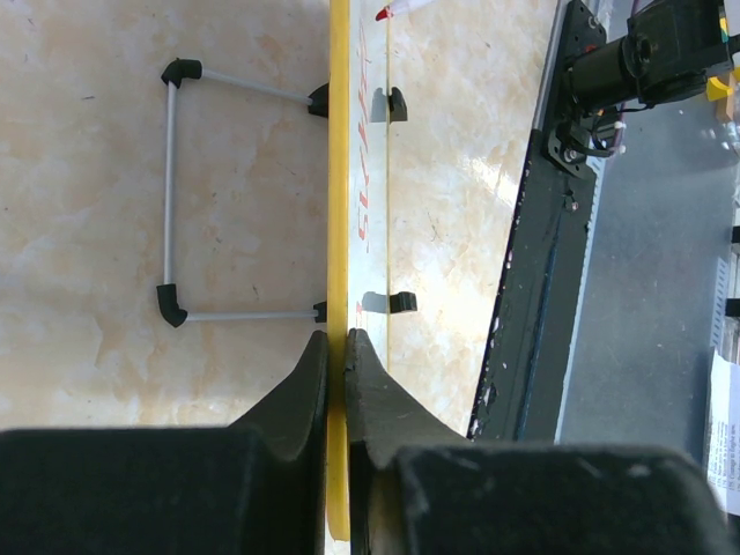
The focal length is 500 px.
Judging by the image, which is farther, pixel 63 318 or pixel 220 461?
pixel 63 318

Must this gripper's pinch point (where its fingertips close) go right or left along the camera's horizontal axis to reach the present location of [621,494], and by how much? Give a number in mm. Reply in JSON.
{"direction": "right", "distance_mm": 25}

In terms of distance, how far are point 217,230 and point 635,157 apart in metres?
0.562

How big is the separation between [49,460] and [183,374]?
0.276m

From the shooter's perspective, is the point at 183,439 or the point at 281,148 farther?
the point at 281,148

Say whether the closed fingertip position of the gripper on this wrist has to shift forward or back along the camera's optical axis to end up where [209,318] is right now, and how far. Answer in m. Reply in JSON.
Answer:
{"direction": "forward", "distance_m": 0.149}

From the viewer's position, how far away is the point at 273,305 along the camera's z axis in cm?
32.8

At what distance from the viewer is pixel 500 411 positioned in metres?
0.465

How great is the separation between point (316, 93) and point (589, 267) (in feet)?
1.224

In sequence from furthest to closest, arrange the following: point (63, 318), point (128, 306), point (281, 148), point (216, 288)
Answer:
point (281, 148) > point (216, 288) > point (128, 306) > point (63, 318)

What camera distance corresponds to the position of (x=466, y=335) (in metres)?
0.444

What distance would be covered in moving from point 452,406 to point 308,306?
0.167 metres

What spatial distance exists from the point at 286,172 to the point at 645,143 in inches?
21.26

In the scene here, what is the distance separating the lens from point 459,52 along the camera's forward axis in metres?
0.455

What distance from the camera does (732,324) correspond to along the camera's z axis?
80.6 cm

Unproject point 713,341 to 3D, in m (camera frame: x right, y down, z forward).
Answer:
(0.514, 0.096, 0.774)

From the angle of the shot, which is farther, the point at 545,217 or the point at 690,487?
the point at 545,217

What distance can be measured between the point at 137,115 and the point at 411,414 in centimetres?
26.7

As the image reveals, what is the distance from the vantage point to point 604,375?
575 millimetres

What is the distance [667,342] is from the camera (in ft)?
2.230

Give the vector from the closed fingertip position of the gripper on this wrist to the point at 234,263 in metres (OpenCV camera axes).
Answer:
(-0.077, -0.028, 0.163)

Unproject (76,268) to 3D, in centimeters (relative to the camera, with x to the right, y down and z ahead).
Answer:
(-15.6, -0.5, 25.5)

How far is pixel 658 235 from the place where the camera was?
0.676m

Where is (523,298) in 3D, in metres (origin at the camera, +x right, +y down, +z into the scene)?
(0.148, 0.021, 0.494)

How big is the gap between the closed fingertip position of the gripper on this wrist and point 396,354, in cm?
24.9

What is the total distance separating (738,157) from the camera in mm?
868

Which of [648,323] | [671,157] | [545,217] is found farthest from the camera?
[671,157]
